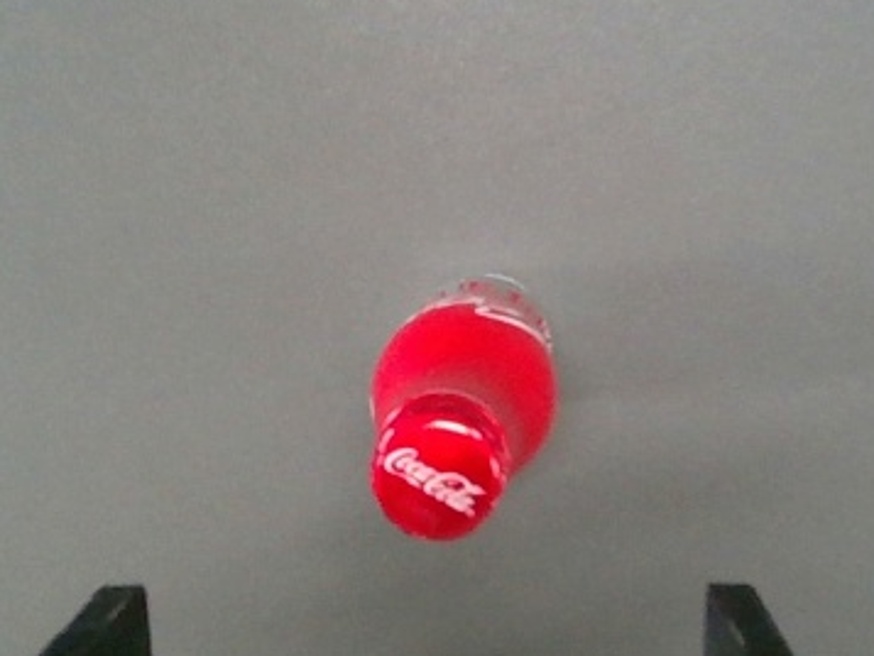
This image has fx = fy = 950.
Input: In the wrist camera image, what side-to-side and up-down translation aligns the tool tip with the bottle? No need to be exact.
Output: Right: 0 inches, then up: 1 inch
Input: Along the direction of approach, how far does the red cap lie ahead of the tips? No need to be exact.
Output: 1 inch
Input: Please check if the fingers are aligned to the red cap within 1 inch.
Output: Yes
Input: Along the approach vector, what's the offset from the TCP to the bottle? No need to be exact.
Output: 2 inches
